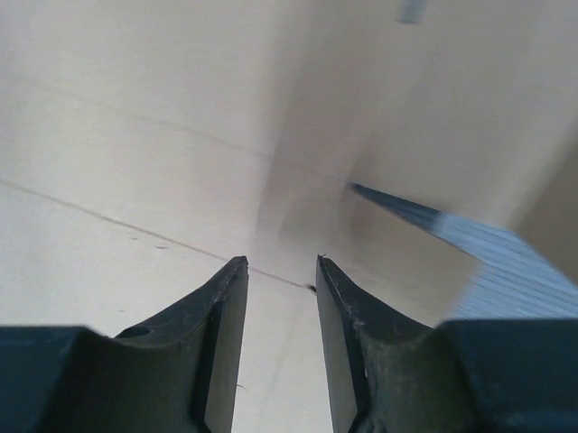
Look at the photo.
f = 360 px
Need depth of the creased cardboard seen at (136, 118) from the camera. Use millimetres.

approximately 160 mm

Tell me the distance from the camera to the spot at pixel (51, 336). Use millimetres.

approximately 34 mm

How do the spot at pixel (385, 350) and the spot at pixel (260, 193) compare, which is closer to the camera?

the spot at pixel (385, 350)

